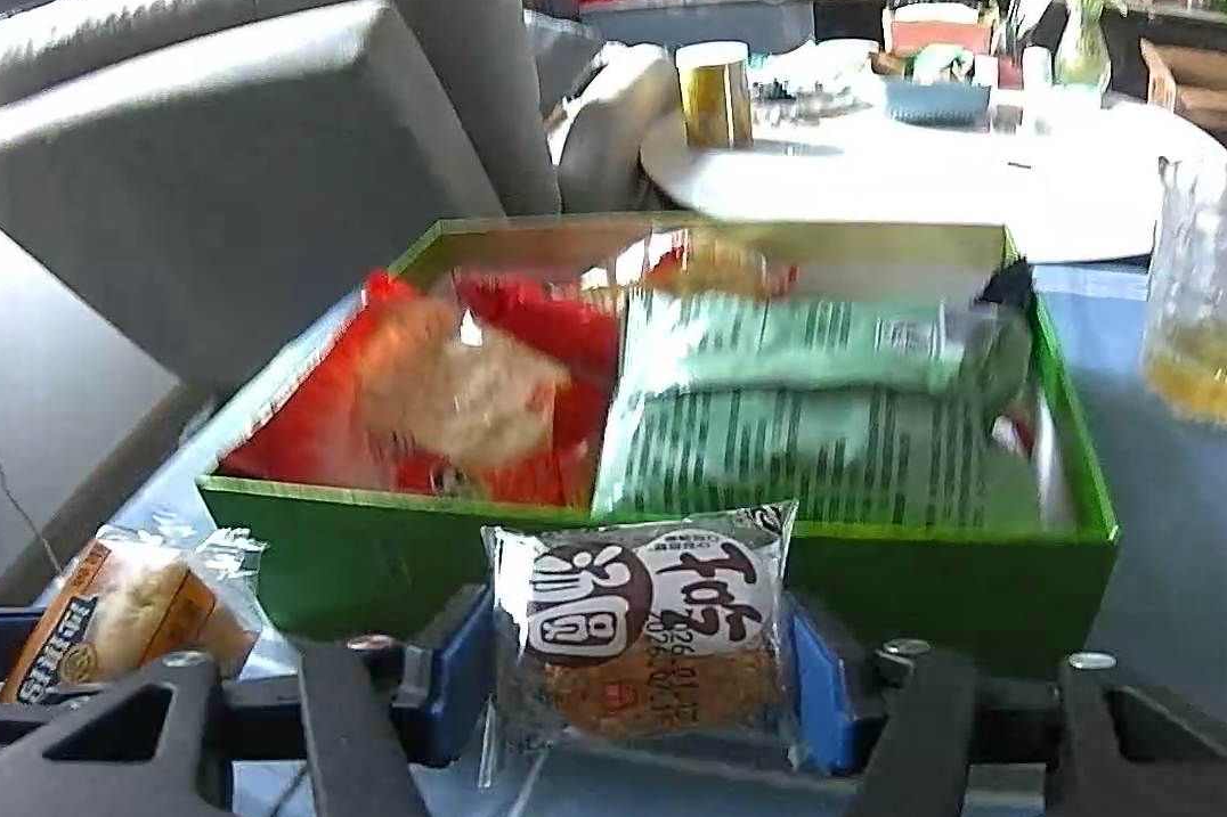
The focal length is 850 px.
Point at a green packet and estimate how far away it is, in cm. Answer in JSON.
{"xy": [844, 409], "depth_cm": 21.6}
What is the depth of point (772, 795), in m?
0.210
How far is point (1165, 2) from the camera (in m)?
1.863
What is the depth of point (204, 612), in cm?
17.8
